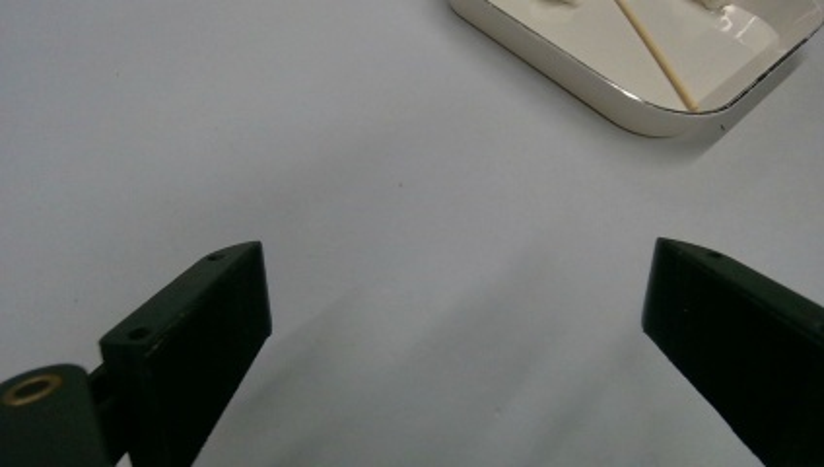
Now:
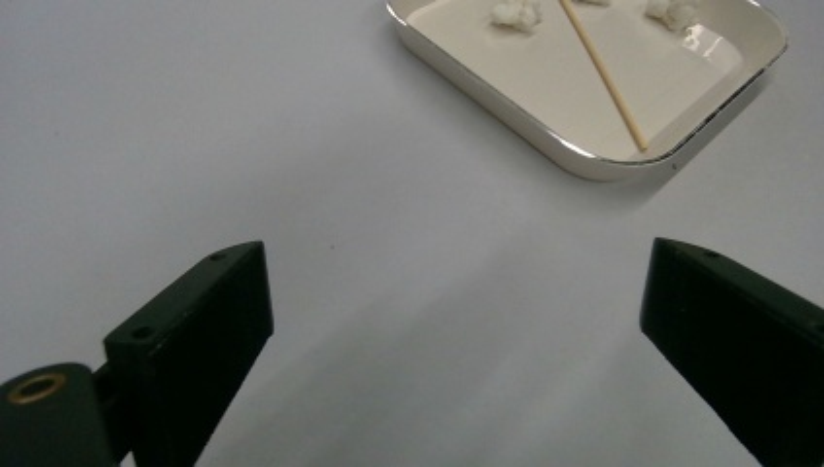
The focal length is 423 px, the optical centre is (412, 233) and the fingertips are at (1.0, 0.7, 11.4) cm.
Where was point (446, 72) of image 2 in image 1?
[500, 34]
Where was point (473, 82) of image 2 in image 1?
[531, 38]
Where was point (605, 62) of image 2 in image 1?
[648, 34]
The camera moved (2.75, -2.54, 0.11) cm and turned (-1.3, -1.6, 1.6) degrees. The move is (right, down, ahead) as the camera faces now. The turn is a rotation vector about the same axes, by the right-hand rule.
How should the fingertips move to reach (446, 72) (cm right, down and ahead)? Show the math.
Same point in image 1: (500, 34)
Lens distortion: small
Corrected for the turn = (500, 34) rotated by (1.3, 1.6, -1.6) degrees = (508, 18)
Shift in x = 508 - 446 = 62 px
Pixels from centre = 508 - 412 = 96 px
Depth = (focal length * move right - pixels from centre * move ahead) / shift = (423 * 2.75 - 96 * 0.11) / 62 = (1163.25 - 10.56) / 62 = 1152.69 / 62 = 18.6 cm
Right of the camera = (x - centre x) * depth / focal length = (446 - 412) * 18.6 / 423 = 1.5 cm
Down from the camera = (y - centre y) * depth / focal length = (72 - 233) * 18.6 / 423 = -7.1 cm
From the fingertips = (right, down, depth) - fingertips = (1.5, -7.1, 18.6) - (1.0, 0.7, 11.4) = (0.5, -7.8, 7.2) cm
Between the fingers? no
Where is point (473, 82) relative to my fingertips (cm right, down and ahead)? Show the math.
Same point in image 1: (531, 38)
Lens distortion: small
Corrected for the turn = (531, 38) rotated by (1.3, 1.6, -1.6) degrees = (539, 21)
Shift in x = 539 - 473 = 66 px
Pixels from centre = 539 - 412 = 127 px
Depth = (focal length * move right - pixels from centre * move ahead) / shift = (423 * 2.75 - 127 * 0.11) / 66 = (1163.25 - 13.97) / 66 = 1149.28 / 66 = 17.4 cm
Right of the camera = (x - centre x) * depth / focal length = (473 - 412) * 17.4 / 423 = 2.5 cm
Down from the camera = (y - centre y) * depth / focal length = (82 - 233) * 17.4 / 423 = -6.2 cm
From the fingertips = (right, down, depth) - fingertips = (2.5, -6.2, 17.4) - (1.0, 0.7, 11.4) = (1.5, -6.9, 6.0) cm
Between the fingers? no
